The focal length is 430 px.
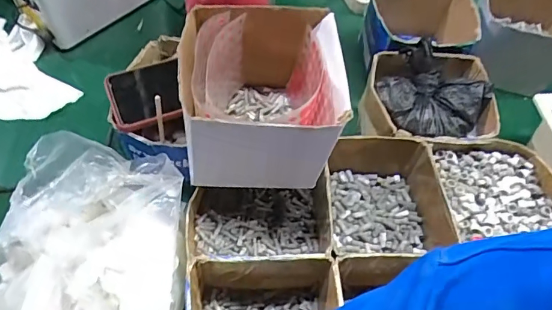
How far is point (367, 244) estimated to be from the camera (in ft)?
1.578

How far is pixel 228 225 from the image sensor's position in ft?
1.530

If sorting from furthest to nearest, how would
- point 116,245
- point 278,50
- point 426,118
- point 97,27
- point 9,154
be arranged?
point 97,27 → point 9,154 → point 426,118 → point 278,50 → point 116,245

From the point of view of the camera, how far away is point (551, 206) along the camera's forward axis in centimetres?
47.7

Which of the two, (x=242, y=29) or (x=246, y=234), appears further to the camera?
(x=246, y=234)

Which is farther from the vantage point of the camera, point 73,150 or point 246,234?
point 246,234

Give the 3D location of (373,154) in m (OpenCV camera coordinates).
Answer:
(0.113, 0.000, 0.511)

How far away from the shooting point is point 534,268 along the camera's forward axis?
18.6 centimetres

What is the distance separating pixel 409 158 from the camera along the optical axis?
1.706ft

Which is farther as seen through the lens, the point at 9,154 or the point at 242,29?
the point at 9,154

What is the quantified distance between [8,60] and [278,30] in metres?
0.468

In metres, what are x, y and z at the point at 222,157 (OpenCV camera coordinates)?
(-0.048, 0.002, 0.385)

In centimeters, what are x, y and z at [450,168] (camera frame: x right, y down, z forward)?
(19.7, 1.5, 49.7)

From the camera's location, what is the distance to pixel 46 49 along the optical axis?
2.255 feet

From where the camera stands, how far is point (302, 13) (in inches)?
16.16

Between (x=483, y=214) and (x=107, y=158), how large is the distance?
391 mm

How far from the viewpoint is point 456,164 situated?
50.1 centimetres

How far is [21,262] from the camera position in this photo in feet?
1.313

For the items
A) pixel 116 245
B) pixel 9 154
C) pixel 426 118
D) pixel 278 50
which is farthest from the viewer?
pixel 9 154

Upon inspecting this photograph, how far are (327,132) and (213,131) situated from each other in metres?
0.093

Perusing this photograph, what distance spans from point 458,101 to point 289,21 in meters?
0.243

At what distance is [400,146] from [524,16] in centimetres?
38.0

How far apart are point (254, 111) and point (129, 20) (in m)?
0.406
